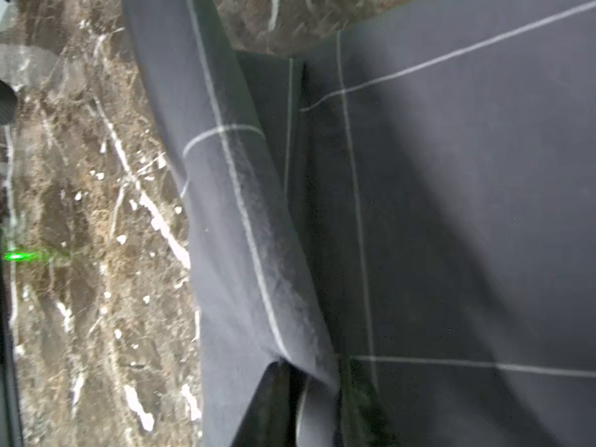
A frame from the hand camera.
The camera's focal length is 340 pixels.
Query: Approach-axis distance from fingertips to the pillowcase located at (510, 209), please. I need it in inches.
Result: Around 0.9 inches forward.
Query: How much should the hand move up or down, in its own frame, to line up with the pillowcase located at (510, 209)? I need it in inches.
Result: You'd move 1.4 inches up.
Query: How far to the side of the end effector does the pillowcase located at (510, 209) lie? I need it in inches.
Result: Just about 2.3 inches right.
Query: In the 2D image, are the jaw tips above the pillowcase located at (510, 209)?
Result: No.
